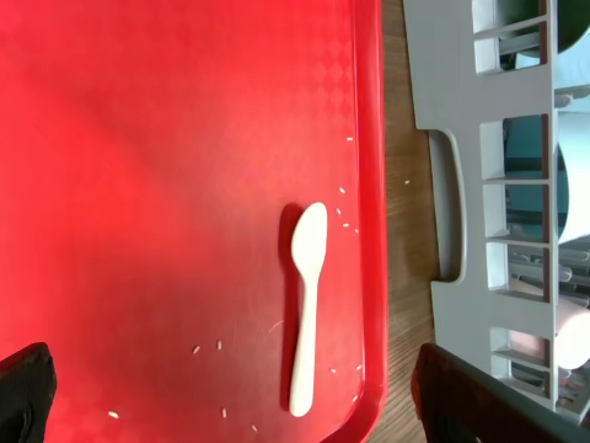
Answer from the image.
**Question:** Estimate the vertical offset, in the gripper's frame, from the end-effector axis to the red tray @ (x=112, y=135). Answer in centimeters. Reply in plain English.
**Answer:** The up/down offset of the red tray @ (x=112, y=135) from the tool axis, in gripper coordinates, is 2.2 cm up.

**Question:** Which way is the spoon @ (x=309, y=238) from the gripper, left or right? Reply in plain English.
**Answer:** Relative to the gripper, the spoon @ (x=309, y=238) is on the right.

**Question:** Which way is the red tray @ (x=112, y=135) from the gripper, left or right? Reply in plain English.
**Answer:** Relative to the gripper, the red tray @ (x=112, y=135) is on the left.

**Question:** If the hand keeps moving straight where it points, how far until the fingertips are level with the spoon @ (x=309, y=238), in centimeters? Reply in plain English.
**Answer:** Looking down the gripper's axis, the fingertips are behind the spoon @ (x=309, y=238) by 17.3 cm.

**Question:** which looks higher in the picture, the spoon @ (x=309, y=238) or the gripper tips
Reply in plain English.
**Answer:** In the picture, the spoon @ (x=309, y=238) appears higher than the gripper tips.

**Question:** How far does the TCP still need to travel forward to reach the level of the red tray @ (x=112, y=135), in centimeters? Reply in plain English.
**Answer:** The fingertips would draw even with the red tray @ (x=112, y=135) after a forward move of 13.2 cm.

